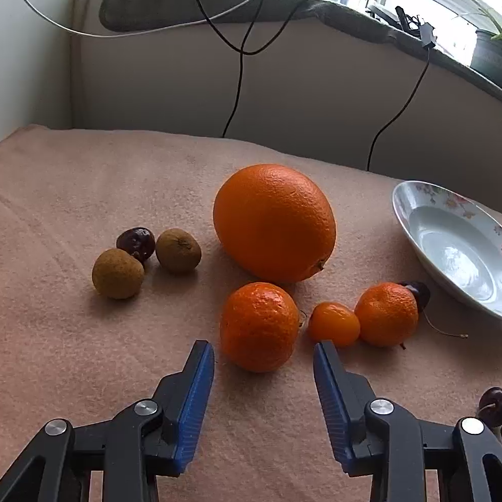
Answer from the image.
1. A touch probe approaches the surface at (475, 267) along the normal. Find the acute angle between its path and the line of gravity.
about 4 deg
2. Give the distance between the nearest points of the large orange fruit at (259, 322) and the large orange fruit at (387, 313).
about 4 centimeters
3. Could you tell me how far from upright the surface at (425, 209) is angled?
about 60 deg
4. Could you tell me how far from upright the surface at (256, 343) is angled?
about 31 deg
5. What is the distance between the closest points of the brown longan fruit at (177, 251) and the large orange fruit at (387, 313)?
about 9 centimeters
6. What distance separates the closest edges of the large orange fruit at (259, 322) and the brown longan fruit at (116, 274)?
about 5 centimeters
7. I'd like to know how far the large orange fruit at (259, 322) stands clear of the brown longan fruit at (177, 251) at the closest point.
about 5 centimeters
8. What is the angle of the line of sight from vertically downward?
about 48 deg
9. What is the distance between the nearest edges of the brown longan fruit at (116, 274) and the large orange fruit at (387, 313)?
about 12 centimeters
